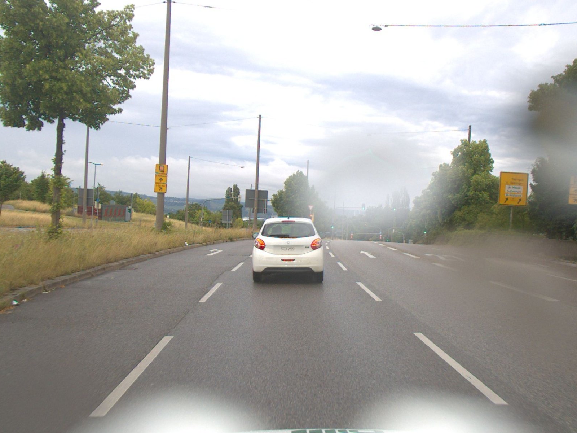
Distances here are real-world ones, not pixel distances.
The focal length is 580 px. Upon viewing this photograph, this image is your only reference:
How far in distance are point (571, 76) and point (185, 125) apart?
18225mm

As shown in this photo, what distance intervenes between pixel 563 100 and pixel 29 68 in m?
21.0

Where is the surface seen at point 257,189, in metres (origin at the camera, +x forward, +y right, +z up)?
(60.39, -3.20, 2.62)

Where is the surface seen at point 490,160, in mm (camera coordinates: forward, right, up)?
(53829, 18884, 4964)

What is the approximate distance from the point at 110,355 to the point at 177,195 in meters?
23.6

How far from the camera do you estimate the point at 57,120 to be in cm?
1951

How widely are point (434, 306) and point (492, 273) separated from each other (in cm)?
768

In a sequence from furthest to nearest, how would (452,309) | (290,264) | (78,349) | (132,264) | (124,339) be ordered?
(132,264) > (290,264) > (452,309) > (124,339) > (78,349)

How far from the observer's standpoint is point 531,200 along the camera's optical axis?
32.1 metres

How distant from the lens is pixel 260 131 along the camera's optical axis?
2383 inches

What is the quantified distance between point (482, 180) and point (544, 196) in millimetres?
19918

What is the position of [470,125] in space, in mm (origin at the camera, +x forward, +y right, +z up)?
(57264, 18082, 8571)

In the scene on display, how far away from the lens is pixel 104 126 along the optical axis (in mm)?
18132

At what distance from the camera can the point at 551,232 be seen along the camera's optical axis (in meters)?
32.8

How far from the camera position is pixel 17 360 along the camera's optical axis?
624 centimetres

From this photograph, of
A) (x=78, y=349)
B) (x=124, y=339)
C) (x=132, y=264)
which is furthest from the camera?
(x=132, y=264)

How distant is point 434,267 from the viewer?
59.6 feet

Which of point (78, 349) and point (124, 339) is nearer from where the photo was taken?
point (78, 349)

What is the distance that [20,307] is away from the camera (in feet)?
32.0

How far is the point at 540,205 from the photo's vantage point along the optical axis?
31.0m

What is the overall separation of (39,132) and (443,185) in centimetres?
4205

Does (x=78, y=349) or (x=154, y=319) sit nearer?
(x=78, y=349)

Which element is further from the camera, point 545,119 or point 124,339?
point 545,119
